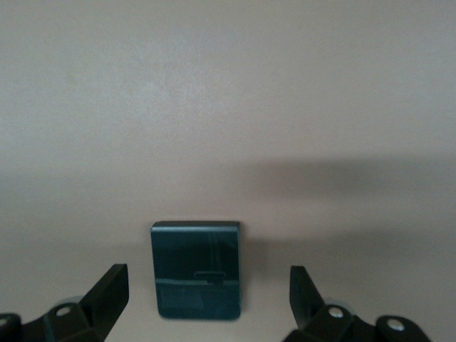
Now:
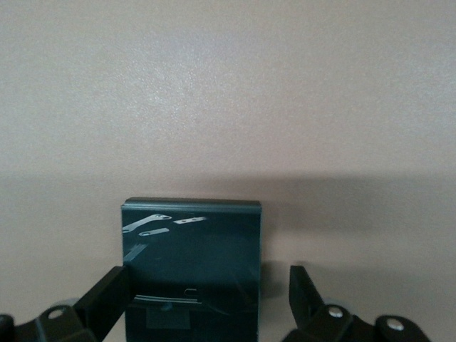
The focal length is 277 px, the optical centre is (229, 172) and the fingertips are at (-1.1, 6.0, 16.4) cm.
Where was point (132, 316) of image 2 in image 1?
[158, 293]
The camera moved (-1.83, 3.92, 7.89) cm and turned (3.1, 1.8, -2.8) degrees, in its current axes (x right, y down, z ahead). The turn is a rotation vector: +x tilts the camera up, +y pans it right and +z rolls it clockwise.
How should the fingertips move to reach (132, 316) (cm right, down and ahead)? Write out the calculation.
In image 1: (158, 293)
Lens distortion: small
With the camera's turn undone = (158, 293) rotated by (-3.1, -1.8, 2.8) degrees = (140, 308)
Parallax in x = 140 - 132 = 8 px, too small to triangulate
Depth by eye ≈ 14.6 cm
Right of the camera = (x - centre x) · depth / focal length = (132 - 229) · 14.6 / 277 = -5.1 cm
Down from the camera = (y - centre y) · depth / focal length = (316 - 172) · 14.6 / 277 = 7.6 cm
From the fingertips = (right, down, depth) - fingertips = (-5.1, 7.6, 14.6) - (-1.1, 6.0, 16.4) = (-4.0, 1.6, -1.8) cm
Between the fingers? maybe
